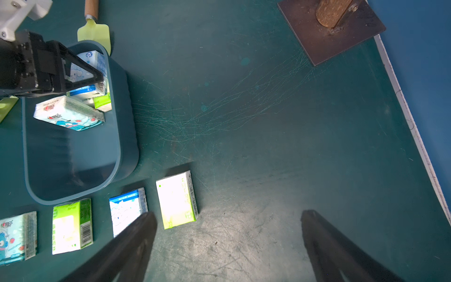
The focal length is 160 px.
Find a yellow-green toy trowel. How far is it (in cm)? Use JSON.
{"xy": [94, 31], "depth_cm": 34.7}
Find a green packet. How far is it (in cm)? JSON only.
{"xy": [72, 222], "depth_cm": 27.2}
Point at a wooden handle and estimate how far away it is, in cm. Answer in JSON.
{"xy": [90, 12], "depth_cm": 34.6}
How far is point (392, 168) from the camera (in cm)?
26.0
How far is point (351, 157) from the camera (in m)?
0.269
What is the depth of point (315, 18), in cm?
31.5
